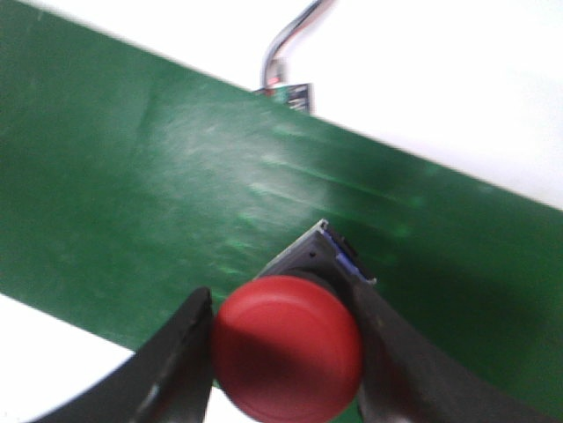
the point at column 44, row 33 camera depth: 218 millimeters.
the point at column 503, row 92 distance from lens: 258 millimeters.
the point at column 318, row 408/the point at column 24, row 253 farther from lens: The point at column 24, row 253.
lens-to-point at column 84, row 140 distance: 222 millimeters.
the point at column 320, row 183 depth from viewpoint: 207 millimeters.
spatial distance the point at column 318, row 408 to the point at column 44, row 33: 218 millimeters.
